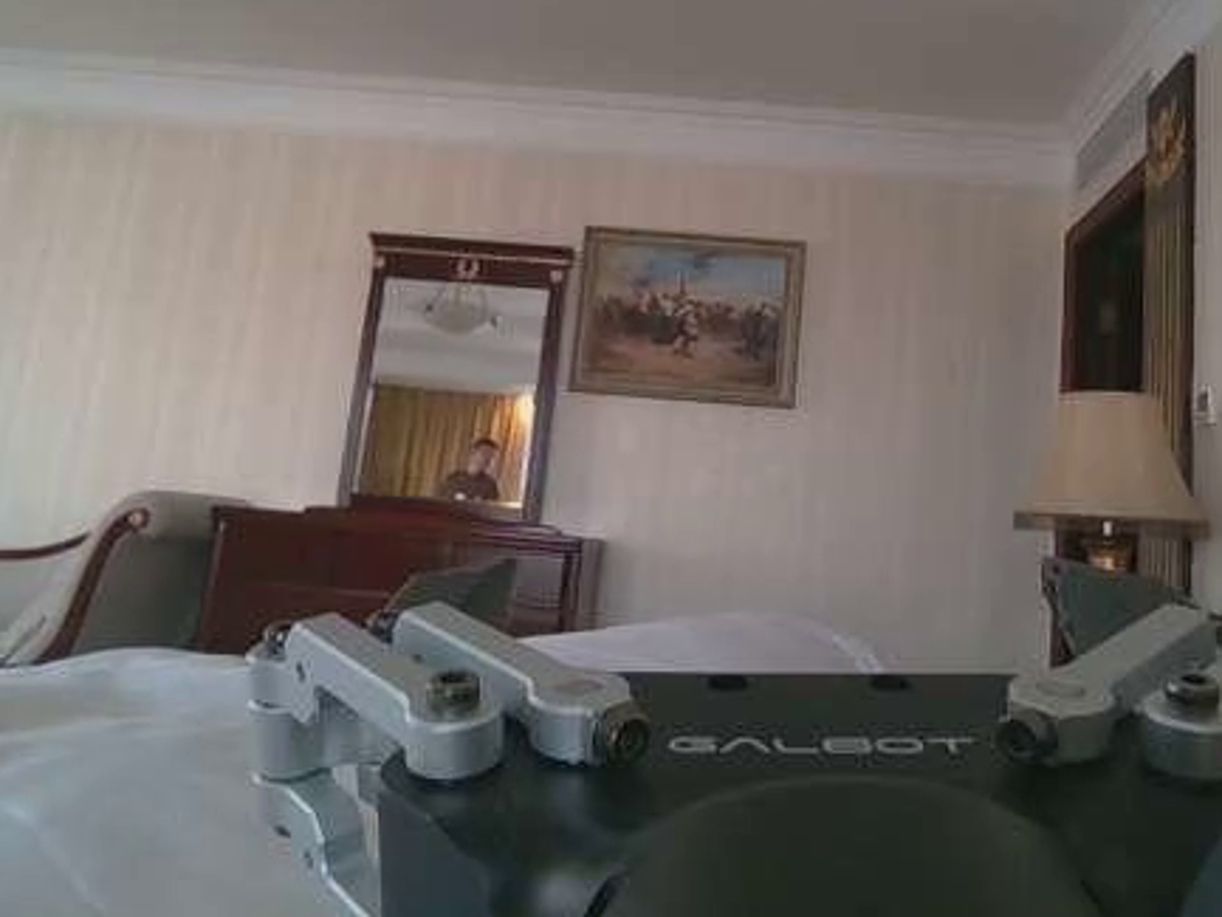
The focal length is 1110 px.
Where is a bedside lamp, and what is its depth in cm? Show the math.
Position in the image: (1116, 483)
Opposite edges: (1049, 455), (1201, 508)
Size in pixels = sqrt((1201 - 1049)**2 + (508 - 455)**2) = 161 px
Real size ~ 34.3 cm
Depth = focal length * real size / size in pixels = 1110 * 34.3 / 161 = 236.5 cm
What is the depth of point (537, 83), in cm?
401.6
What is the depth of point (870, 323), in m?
3.946
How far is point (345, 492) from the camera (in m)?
3.805
